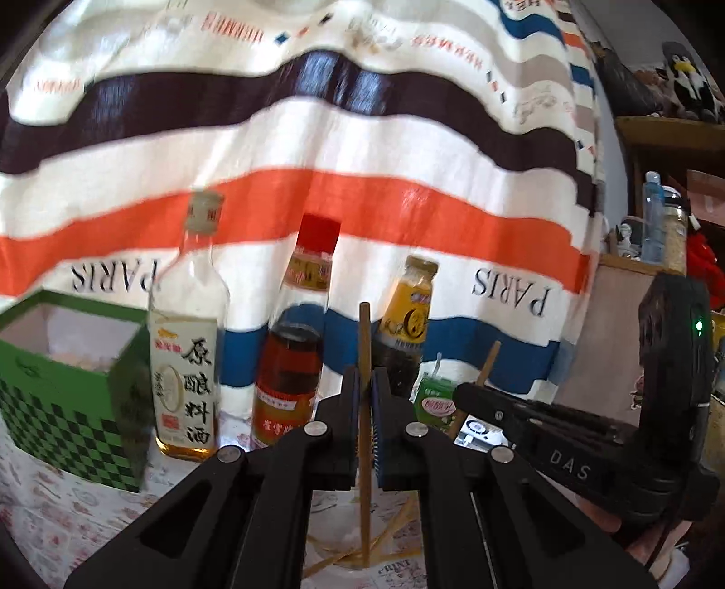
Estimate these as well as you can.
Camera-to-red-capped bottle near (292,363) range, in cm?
23.4
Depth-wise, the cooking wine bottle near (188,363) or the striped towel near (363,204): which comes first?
cooking wine bottle
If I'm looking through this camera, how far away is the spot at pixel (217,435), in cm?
23.0
